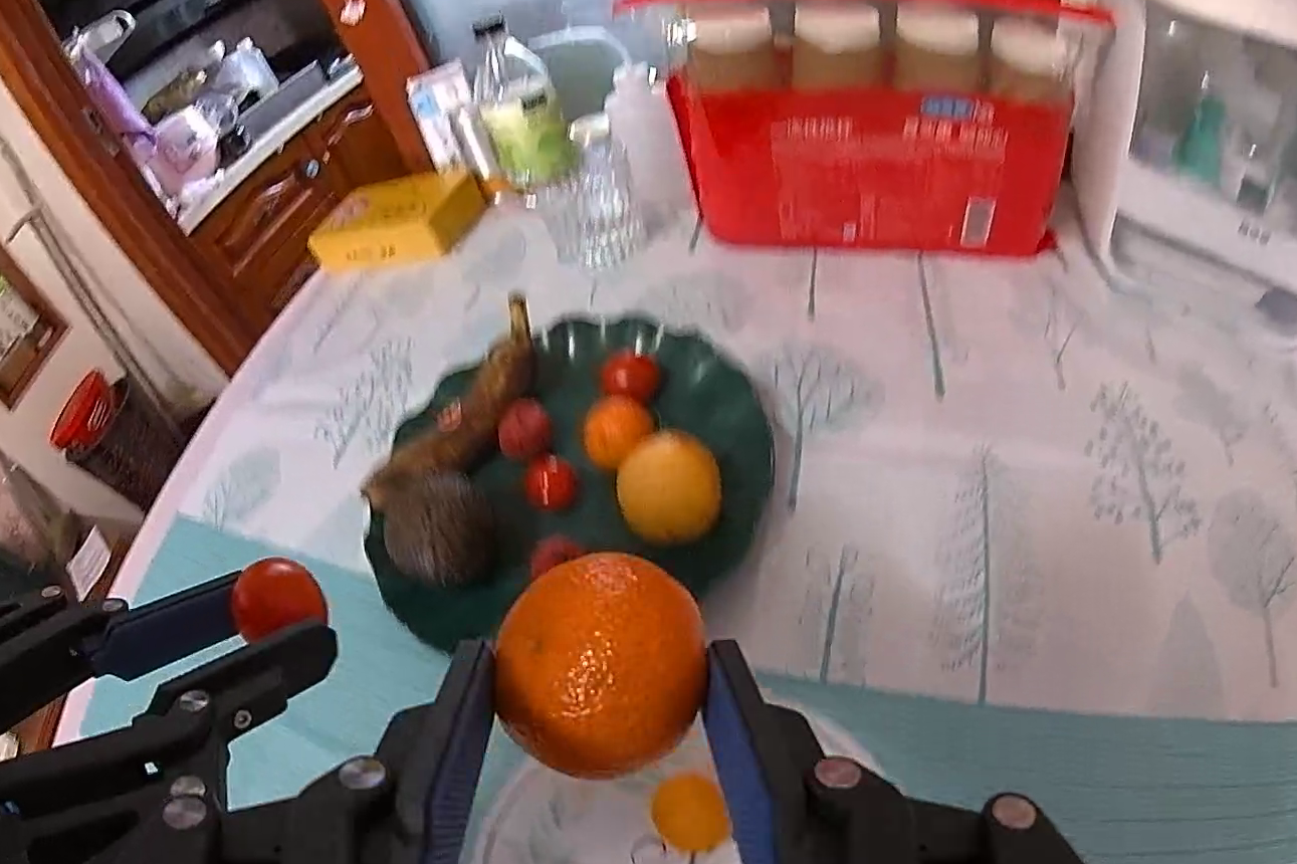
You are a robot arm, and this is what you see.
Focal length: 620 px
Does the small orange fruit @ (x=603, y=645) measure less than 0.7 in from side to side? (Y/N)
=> N
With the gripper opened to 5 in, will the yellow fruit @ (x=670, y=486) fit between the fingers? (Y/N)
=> Y
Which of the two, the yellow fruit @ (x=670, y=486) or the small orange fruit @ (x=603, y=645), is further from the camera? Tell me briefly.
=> The farther one is the yellow fruit.
